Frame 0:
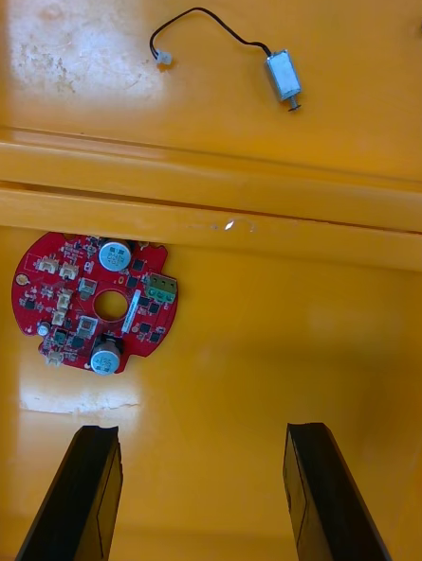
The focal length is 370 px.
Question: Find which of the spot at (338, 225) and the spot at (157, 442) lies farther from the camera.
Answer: spot at (157, 442)

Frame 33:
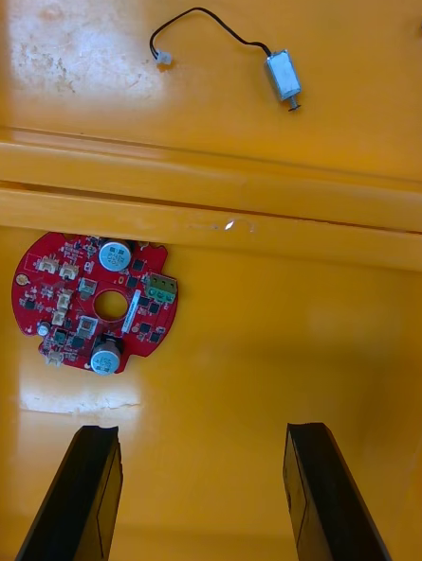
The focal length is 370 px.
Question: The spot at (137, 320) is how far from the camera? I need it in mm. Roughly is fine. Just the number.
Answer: 221

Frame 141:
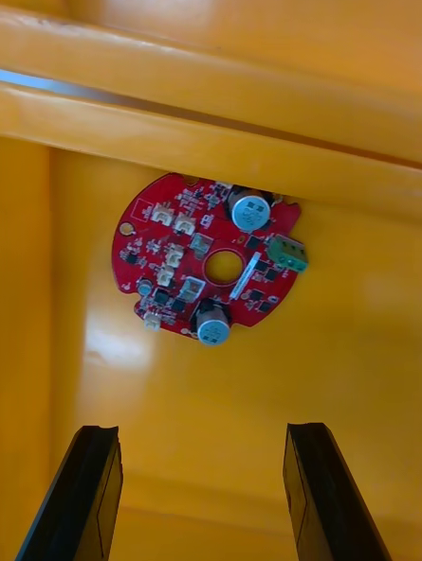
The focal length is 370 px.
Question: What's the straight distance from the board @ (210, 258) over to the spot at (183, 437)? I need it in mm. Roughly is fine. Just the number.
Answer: 137

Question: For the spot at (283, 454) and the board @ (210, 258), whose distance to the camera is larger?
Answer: spot at (283, 454)

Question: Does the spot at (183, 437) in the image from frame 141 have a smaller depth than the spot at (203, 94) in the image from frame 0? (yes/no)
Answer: No

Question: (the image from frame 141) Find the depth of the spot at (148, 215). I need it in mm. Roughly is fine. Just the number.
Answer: 166

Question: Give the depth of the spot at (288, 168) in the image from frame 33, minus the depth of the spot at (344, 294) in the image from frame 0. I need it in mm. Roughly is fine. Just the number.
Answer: -32

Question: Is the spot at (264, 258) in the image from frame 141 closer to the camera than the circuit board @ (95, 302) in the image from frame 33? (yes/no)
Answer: Yes

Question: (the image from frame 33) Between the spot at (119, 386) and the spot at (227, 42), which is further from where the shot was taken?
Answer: spot at (119, 386)

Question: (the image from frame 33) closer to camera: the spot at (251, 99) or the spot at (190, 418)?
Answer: spot at (251, 99)

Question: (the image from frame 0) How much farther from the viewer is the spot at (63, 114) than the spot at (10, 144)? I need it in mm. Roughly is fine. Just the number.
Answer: 55

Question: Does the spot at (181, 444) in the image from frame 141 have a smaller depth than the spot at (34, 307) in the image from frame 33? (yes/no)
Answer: No

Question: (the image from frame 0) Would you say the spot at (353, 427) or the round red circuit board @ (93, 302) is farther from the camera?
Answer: spot at (353, 427)

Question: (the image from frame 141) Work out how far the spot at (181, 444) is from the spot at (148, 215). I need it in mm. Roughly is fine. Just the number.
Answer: 166

